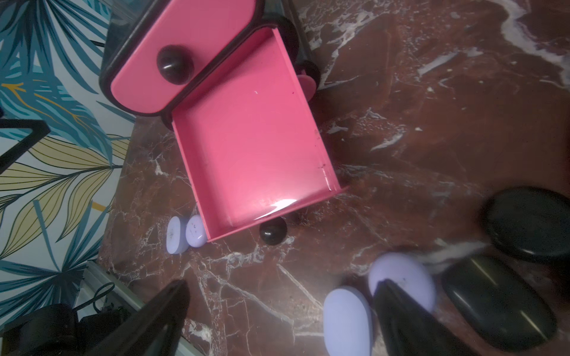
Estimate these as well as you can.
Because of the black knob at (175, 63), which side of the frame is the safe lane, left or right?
Right
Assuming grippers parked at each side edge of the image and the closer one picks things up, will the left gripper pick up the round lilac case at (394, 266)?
No
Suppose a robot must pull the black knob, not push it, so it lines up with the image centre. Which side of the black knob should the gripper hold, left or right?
Right
